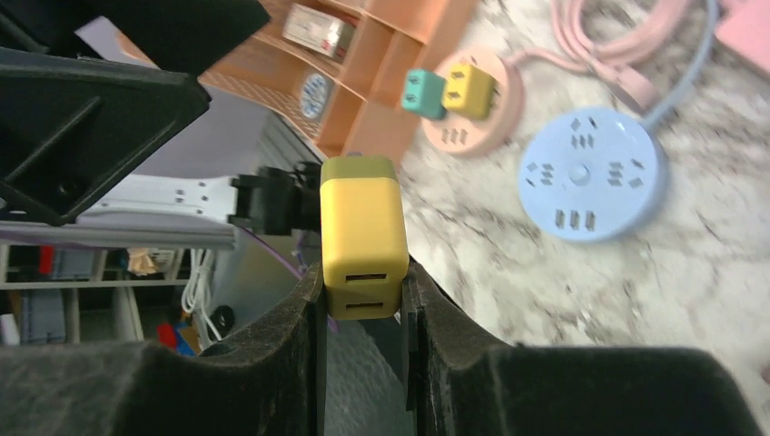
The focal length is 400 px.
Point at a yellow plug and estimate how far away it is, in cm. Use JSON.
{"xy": [468, 90], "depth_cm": 34.8}
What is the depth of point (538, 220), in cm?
33.5
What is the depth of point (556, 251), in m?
0.35
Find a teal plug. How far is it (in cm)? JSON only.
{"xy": [423, 86], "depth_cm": 38.5}
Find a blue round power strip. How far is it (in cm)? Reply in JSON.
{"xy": [592, 170], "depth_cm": 30.6}
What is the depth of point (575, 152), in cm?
31.6
